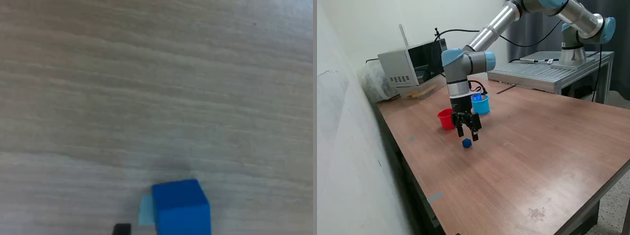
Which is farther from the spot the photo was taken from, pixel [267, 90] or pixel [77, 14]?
pixel [267, 90]

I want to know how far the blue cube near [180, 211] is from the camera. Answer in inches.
around 6 inches

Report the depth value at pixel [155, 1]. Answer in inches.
around 6 inches

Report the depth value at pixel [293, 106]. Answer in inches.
around 7 inches

